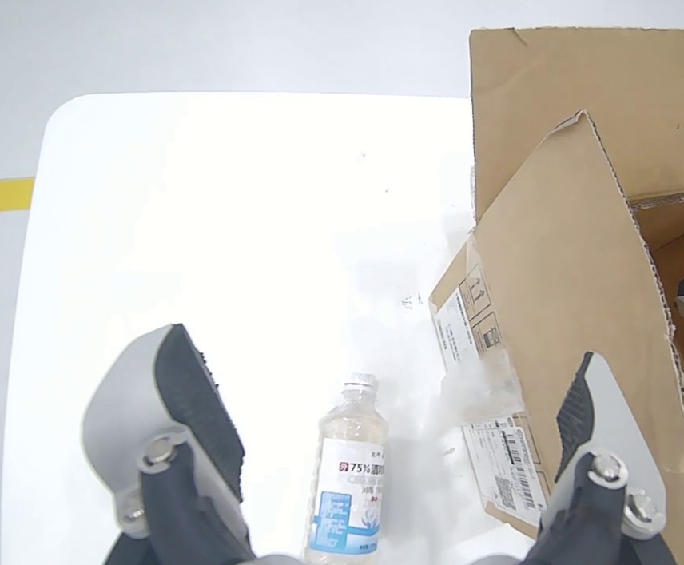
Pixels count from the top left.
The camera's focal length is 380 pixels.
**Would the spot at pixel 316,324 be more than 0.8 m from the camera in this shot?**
nope

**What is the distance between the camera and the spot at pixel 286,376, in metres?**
That's 0.389 m.

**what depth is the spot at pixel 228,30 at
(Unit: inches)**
Roughly 22.5 in.

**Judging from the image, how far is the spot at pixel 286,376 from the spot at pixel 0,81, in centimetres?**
Somewhere around 52.8 cm.

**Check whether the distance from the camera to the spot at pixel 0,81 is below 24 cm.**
nope

